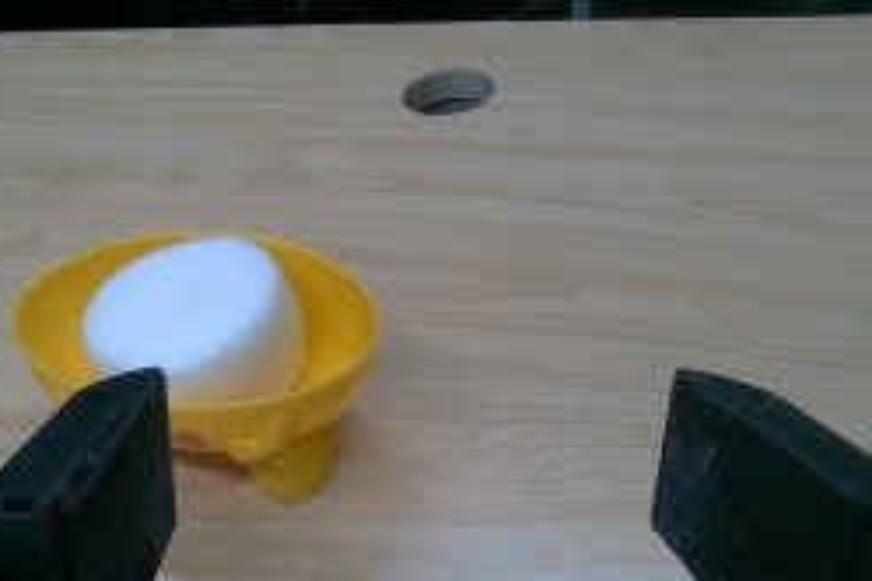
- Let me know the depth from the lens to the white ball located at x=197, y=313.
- 22cm
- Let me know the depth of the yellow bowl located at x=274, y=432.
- 21cm
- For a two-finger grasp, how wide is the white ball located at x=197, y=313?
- 6cm
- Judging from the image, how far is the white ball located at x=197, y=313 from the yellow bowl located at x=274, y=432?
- 4cm
